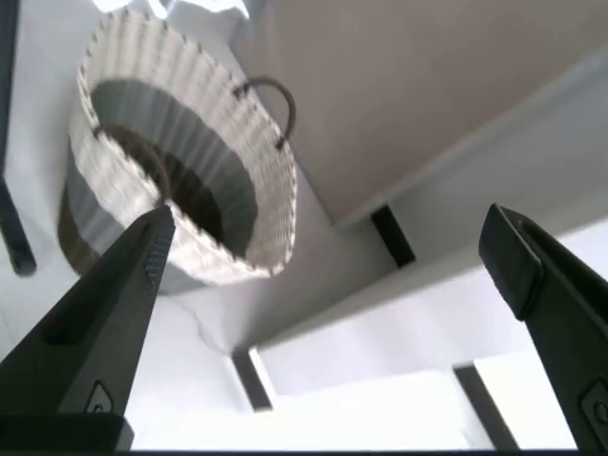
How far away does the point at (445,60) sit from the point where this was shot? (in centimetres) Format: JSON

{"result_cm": 109.3}

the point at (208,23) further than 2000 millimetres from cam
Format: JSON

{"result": false}

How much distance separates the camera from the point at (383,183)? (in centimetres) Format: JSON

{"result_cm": 133.3}

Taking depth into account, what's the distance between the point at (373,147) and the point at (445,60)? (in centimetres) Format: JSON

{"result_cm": 33.6}

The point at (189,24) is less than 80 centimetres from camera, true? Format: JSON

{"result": false}

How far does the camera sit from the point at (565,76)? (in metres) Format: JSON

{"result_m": 0.934}

